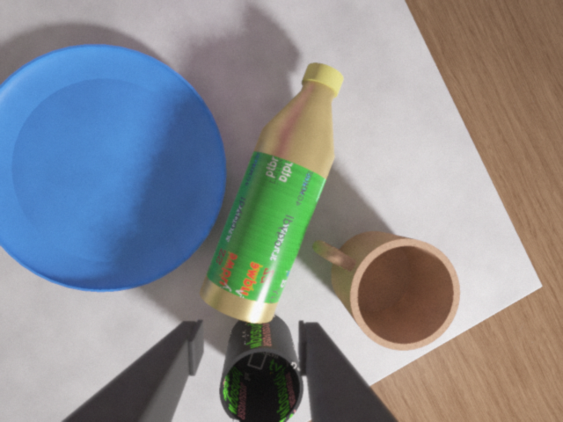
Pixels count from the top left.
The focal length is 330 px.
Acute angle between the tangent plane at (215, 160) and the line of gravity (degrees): 62
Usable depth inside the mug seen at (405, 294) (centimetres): 6.3
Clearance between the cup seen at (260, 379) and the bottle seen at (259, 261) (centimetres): 0.7
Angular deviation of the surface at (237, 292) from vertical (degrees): 82
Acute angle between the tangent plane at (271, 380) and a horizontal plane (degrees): 90
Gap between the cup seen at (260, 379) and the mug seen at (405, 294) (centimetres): 4.9
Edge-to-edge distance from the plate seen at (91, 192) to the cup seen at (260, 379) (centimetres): 6.9
